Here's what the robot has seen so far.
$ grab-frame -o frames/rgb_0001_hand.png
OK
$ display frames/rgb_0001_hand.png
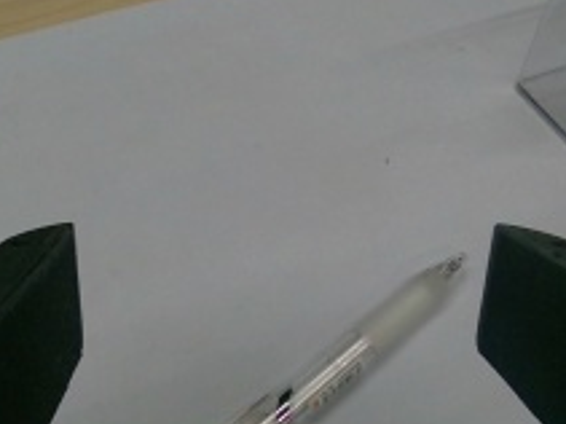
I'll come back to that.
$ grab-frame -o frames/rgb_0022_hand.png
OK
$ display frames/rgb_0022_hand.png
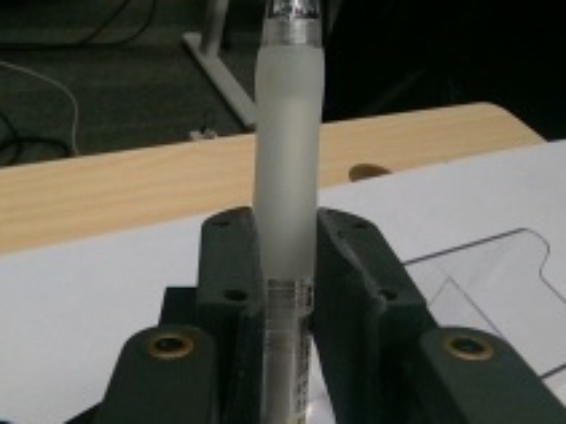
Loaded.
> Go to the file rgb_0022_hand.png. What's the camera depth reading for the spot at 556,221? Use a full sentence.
Seen from the camera, the spot at 556,221 lies at a depth of 0.487 meters.
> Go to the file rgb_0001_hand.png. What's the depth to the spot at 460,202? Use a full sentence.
Along the camera's viewing axis, the spot at 460,202 is 0.246 meters out.
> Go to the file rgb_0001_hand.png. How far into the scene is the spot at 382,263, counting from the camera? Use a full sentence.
Measured from the camera, the spot at 382,263 is 0.227 meters away.
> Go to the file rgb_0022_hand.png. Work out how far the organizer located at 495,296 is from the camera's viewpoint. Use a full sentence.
The organizer located at 495,296 appears at a camera distance of 0.296 meters.
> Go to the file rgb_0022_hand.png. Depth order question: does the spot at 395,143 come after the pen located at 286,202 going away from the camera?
yes
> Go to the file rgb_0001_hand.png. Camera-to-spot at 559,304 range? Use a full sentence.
The distance between the lens and the spot at 559,304 is 0.089 meters.
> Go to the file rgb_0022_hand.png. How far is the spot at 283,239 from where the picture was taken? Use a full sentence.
The z-distance from the camera to the spot at 283,239 is 0.096 meters.
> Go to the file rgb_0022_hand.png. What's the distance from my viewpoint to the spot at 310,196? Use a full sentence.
The spot at 310,196 sits 0.097 meters from the camera.
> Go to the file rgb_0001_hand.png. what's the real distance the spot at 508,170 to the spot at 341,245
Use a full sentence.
The vector from the spot at 508,170 to the spot at 341,245 has a length of 0.083 meters.
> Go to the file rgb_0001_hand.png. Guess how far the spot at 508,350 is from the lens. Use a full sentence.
The depth of the spot at 508,350 is 0.101 meters.
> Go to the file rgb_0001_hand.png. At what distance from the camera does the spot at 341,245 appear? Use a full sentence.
The range from the camera to the spot at 341,245 is 0.233 meters.
